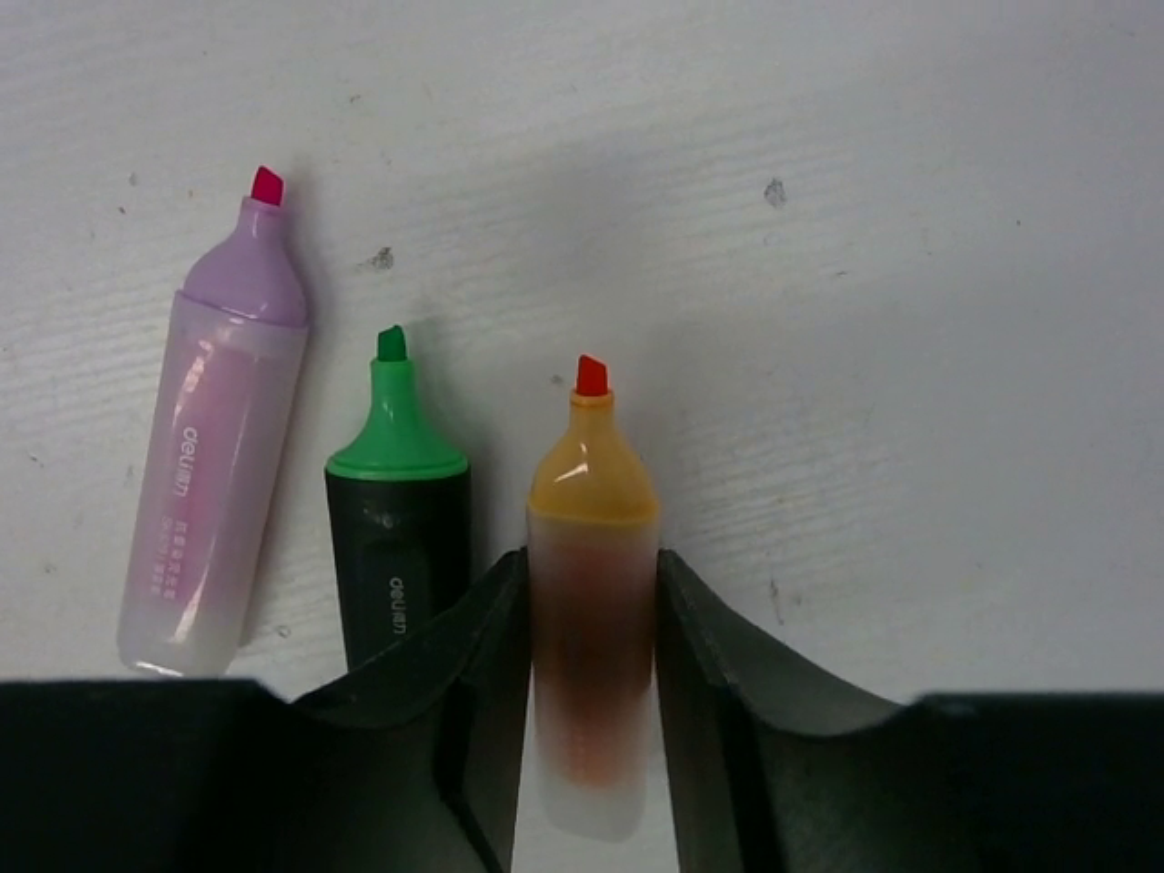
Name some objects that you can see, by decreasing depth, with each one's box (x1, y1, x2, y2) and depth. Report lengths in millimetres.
- green and black highlighter: [326, 326, 471, 669]; 132 mm
- purple highlighter: [118, 167, 309, 677]; 129 mm

